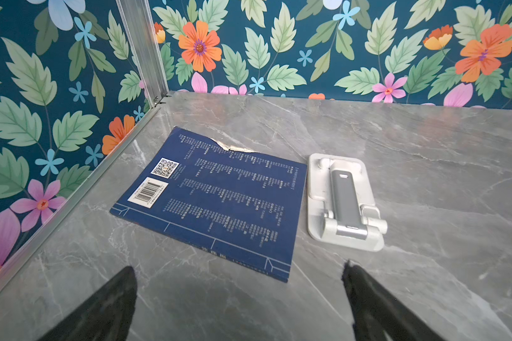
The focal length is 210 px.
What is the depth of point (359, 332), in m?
0.086
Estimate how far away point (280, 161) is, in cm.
26.2
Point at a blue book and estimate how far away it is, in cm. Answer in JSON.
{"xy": [220, 199], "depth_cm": 22.4}
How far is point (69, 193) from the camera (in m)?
0.316
